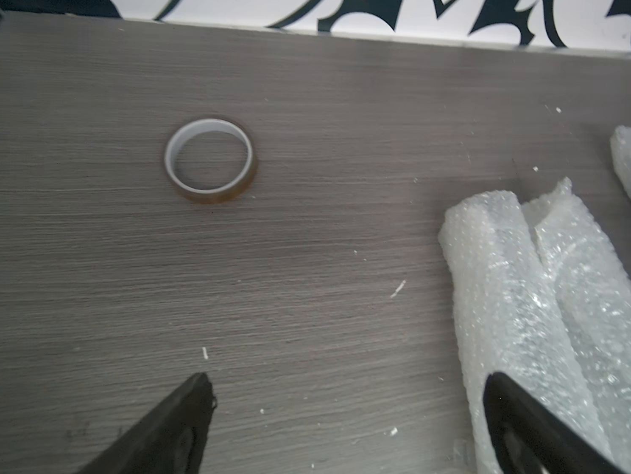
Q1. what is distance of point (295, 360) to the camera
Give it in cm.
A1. About 25.9 centimeters

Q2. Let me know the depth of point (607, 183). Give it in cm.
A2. About 33.8 centimeters

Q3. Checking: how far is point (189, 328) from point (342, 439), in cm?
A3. About 15.9 centimeters

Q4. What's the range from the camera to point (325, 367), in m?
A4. About 0.258 meters

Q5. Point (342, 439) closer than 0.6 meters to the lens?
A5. Yes

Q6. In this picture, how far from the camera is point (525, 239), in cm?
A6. About 23.1 centimeters

